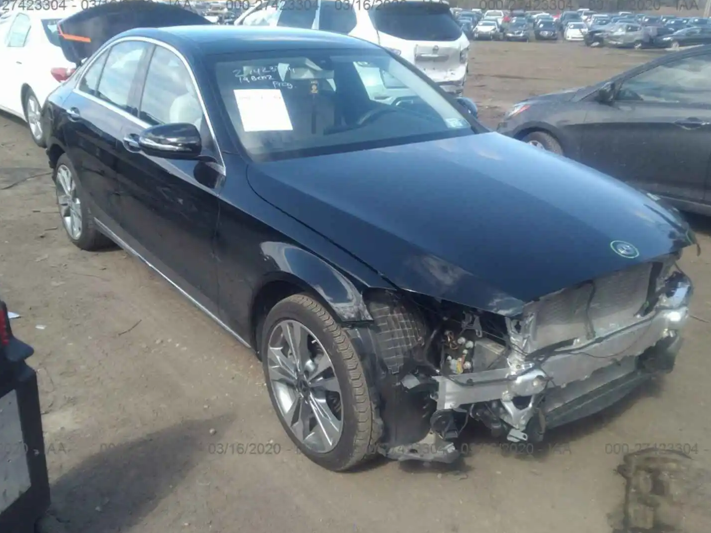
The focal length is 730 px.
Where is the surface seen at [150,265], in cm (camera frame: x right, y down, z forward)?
(-127, -1, 446)

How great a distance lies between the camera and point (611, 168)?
6.64m

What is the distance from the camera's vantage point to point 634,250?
122 inches

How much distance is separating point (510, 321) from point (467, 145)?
60.4 inches

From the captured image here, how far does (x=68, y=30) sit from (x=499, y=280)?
24.3ft

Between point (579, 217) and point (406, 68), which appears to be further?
point (406, 68)

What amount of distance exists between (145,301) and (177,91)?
5.12 ft

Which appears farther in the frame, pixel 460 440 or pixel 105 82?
pixel 105 82

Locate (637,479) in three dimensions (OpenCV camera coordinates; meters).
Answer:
(1.26, 0.95, 3.27)

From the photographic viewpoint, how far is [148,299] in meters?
4.93

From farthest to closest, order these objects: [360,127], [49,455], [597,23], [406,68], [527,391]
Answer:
[597,23], [406,68], [360,127], [49,455], [527,391]

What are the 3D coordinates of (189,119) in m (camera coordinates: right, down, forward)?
(-0.88, -0.78, 3.84)

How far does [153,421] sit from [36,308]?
1.66 metres

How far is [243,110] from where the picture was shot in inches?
147

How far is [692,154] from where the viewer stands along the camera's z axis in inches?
237

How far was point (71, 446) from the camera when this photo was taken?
134 inches

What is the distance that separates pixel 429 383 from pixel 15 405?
149 cm

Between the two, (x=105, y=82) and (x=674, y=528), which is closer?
(x=674, y=528)

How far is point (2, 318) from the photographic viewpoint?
2304 mm

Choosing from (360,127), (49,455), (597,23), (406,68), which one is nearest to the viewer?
(49,455)

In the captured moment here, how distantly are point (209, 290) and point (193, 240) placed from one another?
0.28 metres

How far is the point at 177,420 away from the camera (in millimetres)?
3625

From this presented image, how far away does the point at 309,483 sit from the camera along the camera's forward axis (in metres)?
3.19
